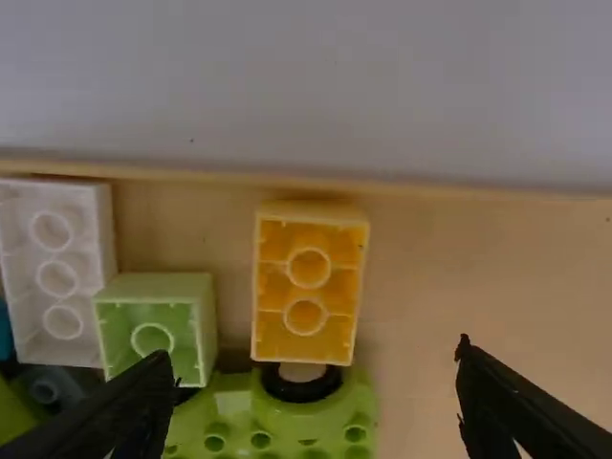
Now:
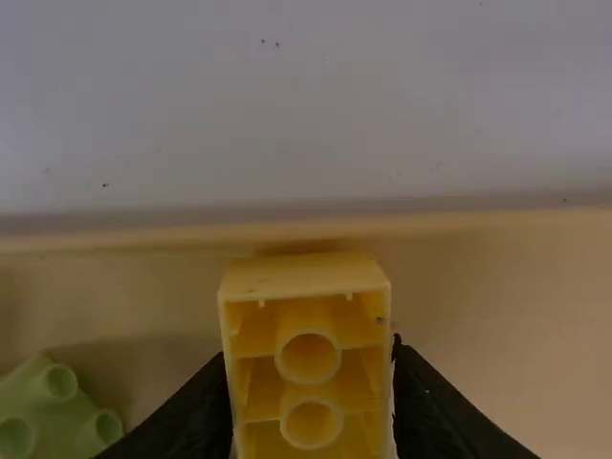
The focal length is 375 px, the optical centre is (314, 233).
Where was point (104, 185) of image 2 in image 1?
[190, 141]
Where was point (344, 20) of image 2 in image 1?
[368, 43]
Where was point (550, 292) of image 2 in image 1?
[500, 258]
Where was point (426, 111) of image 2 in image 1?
[420, 113]
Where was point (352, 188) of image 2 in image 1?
[360, 163]
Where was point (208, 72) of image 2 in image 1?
[269, 71]
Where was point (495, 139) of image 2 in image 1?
[469, 139]
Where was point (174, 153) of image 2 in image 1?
[239, 125]
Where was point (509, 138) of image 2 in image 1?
[479, 139]
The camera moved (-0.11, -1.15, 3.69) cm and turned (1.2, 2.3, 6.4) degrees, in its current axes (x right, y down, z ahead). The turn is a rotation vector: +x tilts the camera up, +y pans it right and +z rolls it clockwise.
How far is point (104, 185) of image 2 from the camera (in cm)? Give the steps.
Match in image 1: (190, 141)
Lens distortion: small
Corrected for the turn = (190, 141) rotated by (-1.2, -2.3, -6.4) degrees = (164, 163)
Parallax in x = 164 − 104 = 60 px
Pixels from centre = 164 − 314 = -150 px
Depth = (focal length × move right − pixels from centre × move ahead) / parallax = (375 × (-0.11) − (-150) × 3.69) / 60 = (-41.25 − (-553.5)) / 60 = 512.25 / 60 = 8.5 cm
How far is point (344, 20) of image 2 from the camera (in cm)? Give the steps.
Match in image 1: (368, 43)
Lens distortion: small
Corrected for the turn = (368, 43) rotated by (-1.2, -2.3, -6.4) degrees = (332, 50)
Parallax in y = 50 − 20 = 30 px
Pixels from centre = 50 − 233 = -183 px
Depth = (focal length × move down − pixels from centre × move ahead) / parallax = (375 × (-1.15) − (-183) × 3.69) / 30 = (-431.25 − (-675.27)) / 30 = 244.02 / 30 = 8.1 cm
